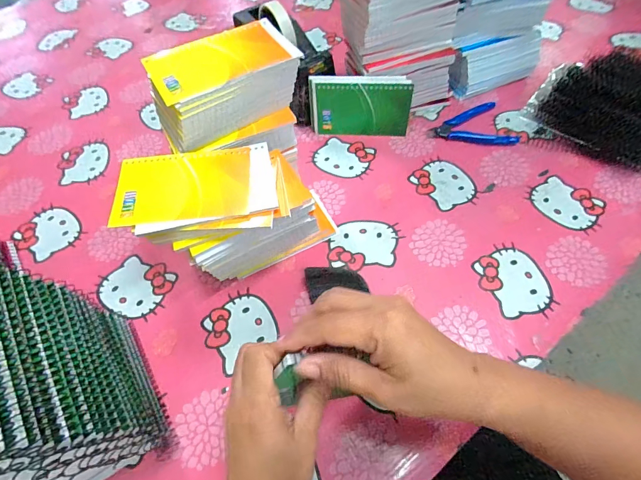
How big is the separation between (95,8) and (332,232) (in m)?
0.803

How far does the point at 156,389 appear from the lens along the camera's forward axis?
1.167ft

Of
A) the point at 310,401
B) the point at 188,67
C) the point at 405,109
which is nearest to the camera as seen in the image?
the point at 310,401

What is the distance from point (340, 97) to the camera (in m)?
0.498

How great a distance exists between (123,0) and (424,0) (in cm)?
72.1

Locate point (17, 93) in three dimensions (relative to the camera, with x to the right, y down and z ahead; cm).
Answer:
(-53.7, -25.9, 63.8)

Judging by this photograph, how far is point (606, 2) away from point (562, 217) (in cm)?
56.6

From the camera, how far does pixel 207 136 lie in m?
0.367

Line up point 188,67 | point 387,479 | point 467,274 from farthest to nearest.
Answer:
point 467,274 → point 188,67 → point 387,479

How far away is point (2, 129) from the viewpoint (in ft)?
1.914

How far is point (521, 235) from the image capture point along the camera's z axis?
437 millimetres

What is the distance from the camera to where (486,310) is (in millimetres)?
388

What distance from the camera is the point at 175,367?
1.208 ft

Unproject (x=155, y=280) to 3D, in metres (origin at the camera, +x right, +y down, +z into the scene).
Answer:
(-0.195, 0.048, 0.426)

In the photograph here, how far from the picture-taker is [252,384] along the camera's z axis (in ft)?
0.755

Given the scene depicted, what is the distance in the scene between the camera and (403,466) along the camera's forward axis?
317mm

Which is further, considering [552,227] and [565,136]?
[565,136]

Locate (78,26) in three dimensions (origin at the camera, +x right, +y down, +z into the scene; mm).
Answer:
(-513, -453, 762)

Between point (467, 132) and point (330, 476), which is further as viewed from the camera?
point (467, 132)

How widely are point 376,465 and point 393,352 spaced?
177mm

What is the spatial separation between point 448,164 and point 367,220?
14.6 centimetres

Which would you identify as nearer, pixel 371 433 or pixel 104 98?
pixel 371 433

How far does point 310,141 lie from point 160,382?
371 millimetres
